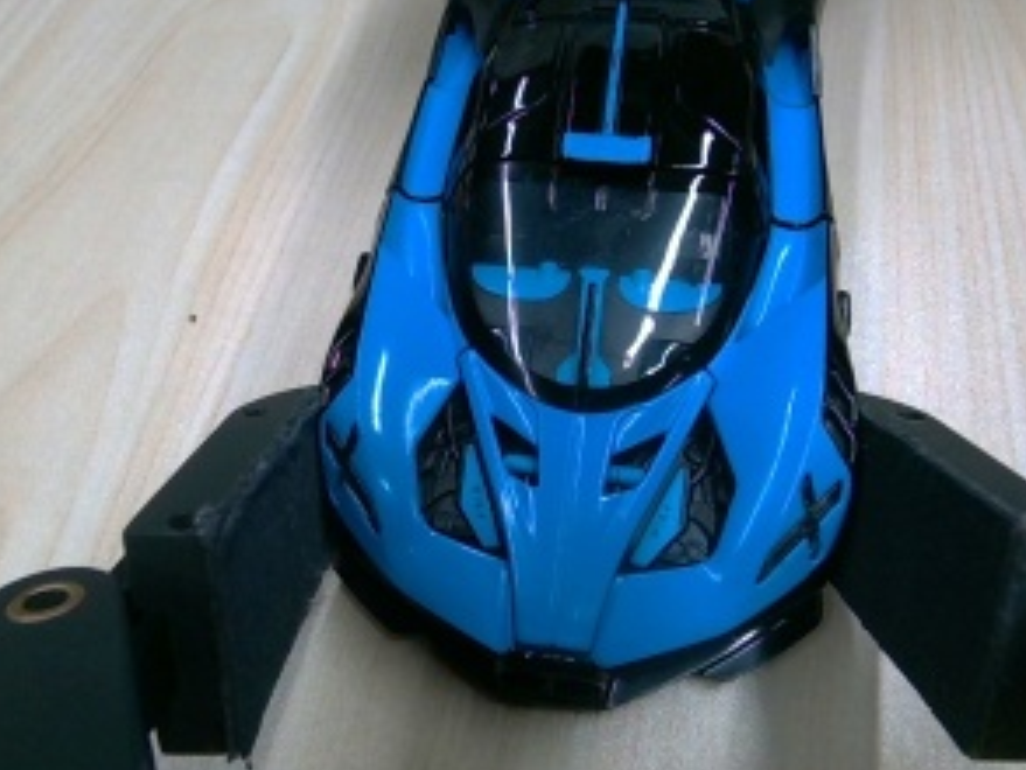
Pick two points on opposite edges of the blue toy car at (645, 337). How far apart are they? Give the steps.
Actual span ≈ 5.8 cm
Endpoints: (337, 337), (842, 337)
Span in pixels = 842 − 337 = 505 px
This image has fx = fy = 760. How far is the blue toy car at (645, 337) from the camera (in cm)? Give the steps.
Distance from the camera = focal length × actual span ÷ span in pixels = 760 × 5.8 ÷ 505 = 8.7 cm
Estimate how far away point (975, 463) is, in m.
0.071
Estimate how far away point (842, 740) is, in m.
0.095
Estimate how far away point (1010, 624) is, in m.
0.062
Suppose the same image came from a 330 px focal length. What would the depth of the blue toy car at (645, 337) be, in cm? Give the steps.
Distance from the camera = focal length × actual span ÷ span in pixels = 330 × 5.8 ÷ 505 = 3.8 cm
